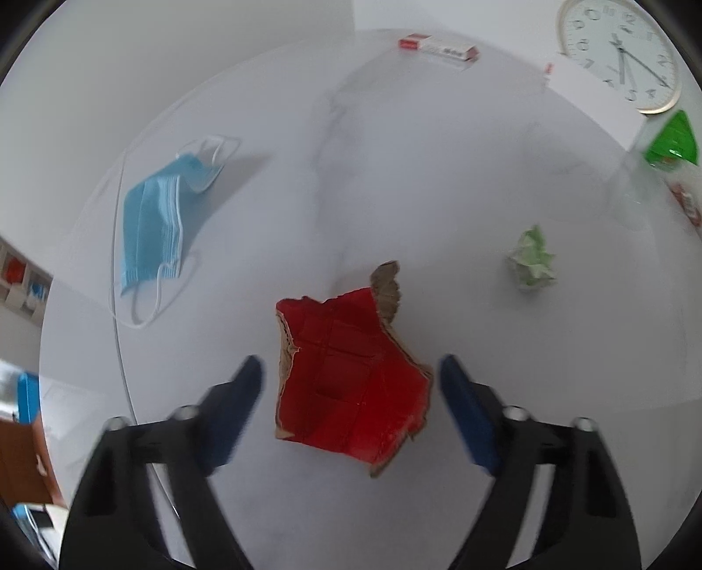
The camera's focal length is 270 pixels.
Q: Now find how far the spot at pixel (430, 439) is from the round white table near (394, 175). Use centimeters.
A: 18.3 centimeters
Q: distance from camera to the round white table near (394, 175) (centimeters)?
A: 19.6 centimeters
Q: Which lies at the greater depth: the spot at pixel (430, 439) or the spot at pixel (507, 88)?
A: the spot at pixel (507, 88)
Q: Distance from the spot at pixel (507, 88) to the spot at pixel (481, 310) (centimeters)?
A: 36.8 centimeters
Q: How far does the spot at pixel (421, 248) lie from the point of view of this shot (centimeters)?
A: 16.7 centimeters
